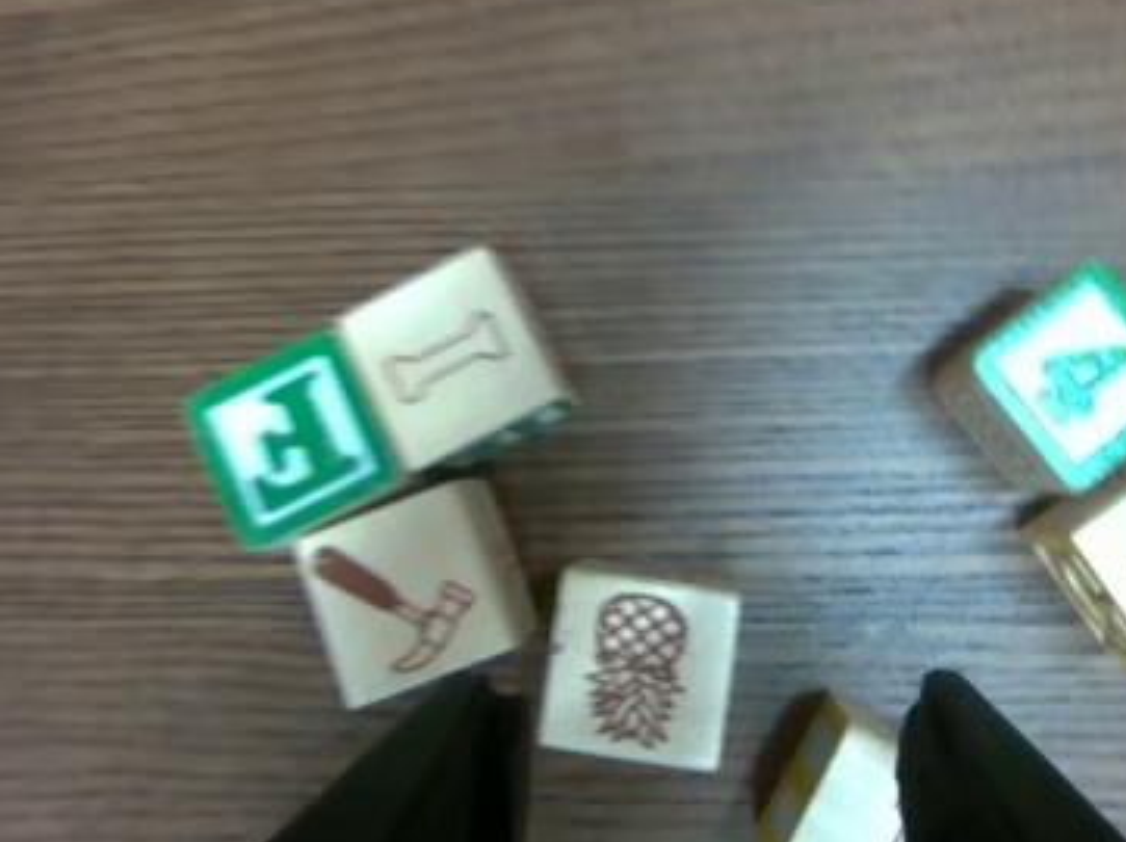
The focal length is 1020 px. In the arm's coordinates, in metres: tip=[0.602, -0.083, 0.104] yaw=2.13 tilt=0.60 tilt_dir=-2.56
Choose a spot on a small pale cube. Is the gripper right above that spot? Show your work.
Small pale cube: at (647, 631)
Spot straight below the gripper: (674, 634)
Error right in the image: about -0.004 m
Error up in the image: about 0.000 m
Image right, in the arm's axes = (cos(yaw), sin(yaw)) = (cos(2.13), sin(2.13)) = (-0.531, 0.848)
Image up, in the arm's axes = (-sin(yaw), cos(yaw)) = (-0.848, -0.531)
Move = error right * image right + error up * image up = -0.004 * (-0.531, 0.848) + 0.000 * (-0.848, -0.531) = (0.002, -0.003) m
Goal = tip + move = (0.602, -0.083) + (0.002, -0.003) = (0.604, -0.086) m
Length of the move = sqrt(0.002^2 + (-0.003)^2) = 0.004 m
Lined up (within 0.02 m)? 0.004 < 0.02, so yes
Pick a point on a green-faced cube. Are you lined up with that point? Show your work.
Green-faced cube: at (1068, 385)
Spot straight below the gripper: (674, 634)
Error right in the image: about 0.066 m
Error up in the image: about 0.041 m
Image right, in the arm's axes = (cos(yaw), sin(yaw)) = (cos(2.13), sin(2.13)) = (-0.531, 0.848)
Image up, in the arm's axes = (-sin(yaw), cos(yaw)) = (-0.848, -0.531)
Move = error right * image right + error up * image up = 0.066 * (-0.531, 0.848) + 0.041 * (-0.848, -0.531) = (-0.070, 0.034) m
Goal = tip + move = (0.602, -0.083) + (-0.070, 0.034) = (0.532, -0.049) m
Length of the move = sqrt((-0.070)^2 + 0.034^2) = 0.078 m
Lined up (within 0.02 m)? 0.078 >= 0.02, so no
